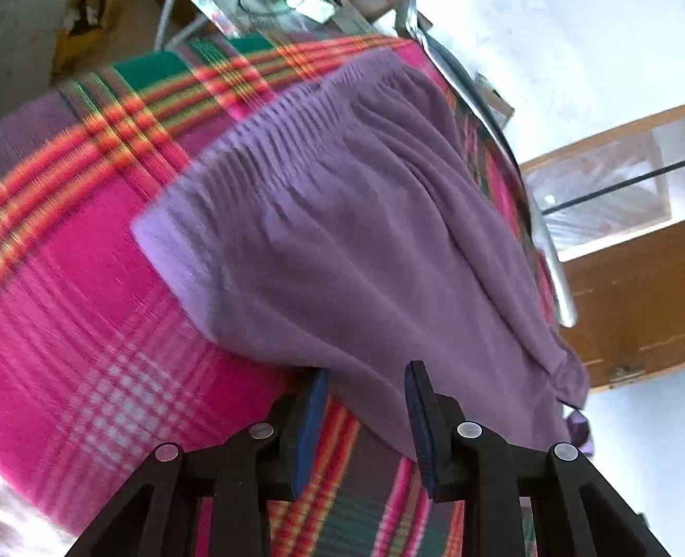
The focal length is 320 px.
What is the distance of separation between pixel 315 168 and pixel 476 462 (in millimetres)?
126

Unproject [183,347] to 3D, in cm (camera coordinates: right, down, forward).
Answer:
(-5.2, 2.2, 9.4)

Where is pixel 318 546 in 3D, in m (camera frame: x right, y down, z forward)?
(-0.013, 0.110, 0.098)

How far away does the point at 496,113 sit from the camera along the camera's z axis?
3.628 feet

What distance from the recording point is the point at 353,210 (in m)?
0.145

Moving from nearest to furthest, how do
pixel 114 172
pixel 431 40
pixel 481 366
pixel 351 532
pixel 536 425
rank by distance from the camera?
1. pixel 114 172
2. pixel 351 532
3. pixel 481 366
4. pixel 536 425
5. pixel 431 40

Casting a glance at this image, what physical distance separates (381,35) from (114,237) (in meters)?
0.425

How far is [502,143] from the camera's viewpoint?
0.576 m

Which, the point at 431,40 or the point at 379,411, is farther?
the point at 431,40

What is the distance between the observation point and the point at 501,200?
0.508 metres

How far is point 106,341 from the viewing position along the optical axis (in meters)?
0.076

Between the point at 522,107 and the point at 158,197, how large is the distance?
5.100ft

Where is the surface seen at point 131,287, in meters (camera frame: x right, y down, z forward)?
(-0.067, 0.003, 0.086)

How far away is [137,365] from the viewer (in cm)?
8.1

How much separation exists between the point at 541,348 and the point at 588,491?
1.059 feet

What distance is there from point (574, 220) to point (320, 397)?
2.138 metres

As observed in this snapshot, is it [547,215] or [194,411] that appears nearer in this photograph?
[194,411]

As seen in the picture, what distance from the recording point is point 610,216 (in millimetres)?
1464

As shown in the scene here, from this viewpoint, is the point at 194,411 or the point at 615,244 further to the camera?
the point at 615,244

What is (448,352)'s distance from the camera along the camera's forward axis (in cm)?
18.3

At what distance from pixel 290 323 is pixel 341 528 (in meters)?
0.094

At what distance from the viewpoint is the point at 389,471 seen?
13.9 centimetres

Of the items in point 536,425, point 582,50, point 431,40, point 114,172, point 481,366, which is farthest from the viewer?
point 582,50
